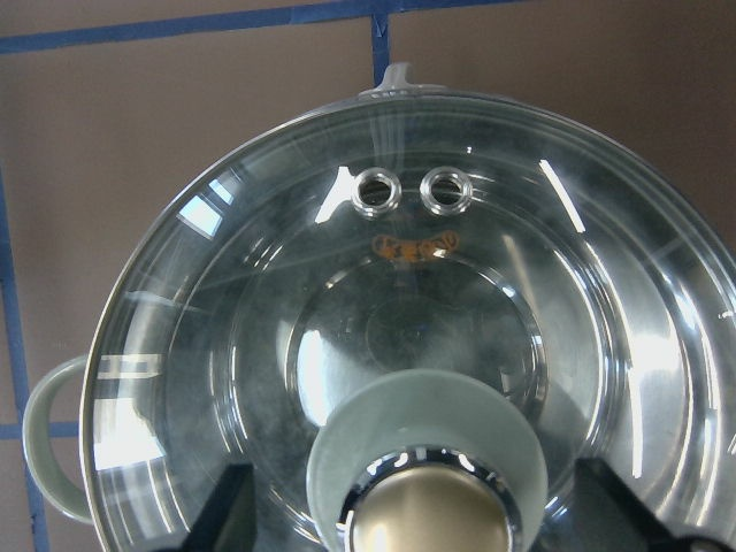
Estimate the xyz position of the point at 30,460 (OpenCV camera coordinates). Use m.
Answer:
(-0.133, 0.072, 0.208)

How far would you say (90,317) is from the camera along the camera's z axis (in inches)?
13.07

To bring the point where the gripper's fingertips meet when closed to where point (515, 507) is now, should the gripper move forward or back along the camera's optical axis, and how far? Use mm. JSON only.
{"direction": "back", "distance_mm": 32}

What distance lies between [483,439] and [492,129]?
10.4cm

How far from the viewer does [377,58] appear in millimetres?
308

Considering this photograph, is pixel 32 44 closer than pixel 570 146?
No

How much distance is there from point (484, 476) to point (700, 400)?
0.111 m

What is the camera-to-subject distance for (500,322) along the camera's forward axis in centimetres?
27.3

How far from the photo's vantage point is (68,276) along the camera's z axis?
0.330 meters

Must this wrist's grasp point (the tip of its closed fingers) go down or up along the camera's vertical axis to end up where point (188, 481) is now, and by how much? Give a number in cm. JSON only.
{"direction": "down", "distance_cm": 2.6}

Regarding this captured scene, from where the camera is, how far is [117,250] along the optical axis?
32.7 centimetres

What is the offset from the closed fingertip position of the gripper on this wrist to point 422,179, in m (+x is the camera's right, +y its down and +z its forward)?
(0.009, -0.095, 0.049)

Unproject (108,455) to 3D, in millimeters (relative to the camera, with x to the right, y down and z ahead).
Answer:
(-96, 66, 196)

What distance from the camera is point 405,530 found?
0.122 meters

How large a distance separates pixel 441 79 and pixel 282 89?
0.092m

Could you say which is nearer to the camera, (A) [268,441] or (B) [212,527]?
(B) [212,527]

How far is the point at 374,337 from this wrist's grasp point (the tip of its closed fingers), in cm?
12.1

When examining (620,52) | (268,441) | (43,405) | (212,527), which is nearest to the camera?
(212,527)

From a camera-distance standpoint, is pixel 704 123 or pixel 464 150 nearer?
pixel 464 150

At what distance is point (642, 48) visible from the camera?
29.9cm

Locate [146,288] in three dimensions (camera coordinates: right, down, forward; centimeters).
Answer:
(-8.1, 0.4, 19.3)

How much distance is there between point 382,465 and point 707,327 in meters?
0.127

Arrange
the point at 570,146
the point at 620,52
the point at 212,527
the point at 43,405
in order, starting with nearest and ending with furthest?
the point at 212,527 < the point at 570,146 < the point at 43,405 < the point at 620,52

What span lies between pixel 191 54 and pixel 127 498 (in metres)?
0.242

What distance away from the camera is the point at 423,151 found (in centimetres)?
19.6

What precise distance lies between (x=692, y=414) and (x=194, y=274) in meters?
0.192

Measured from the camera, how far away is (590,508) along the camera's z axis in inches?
5.28
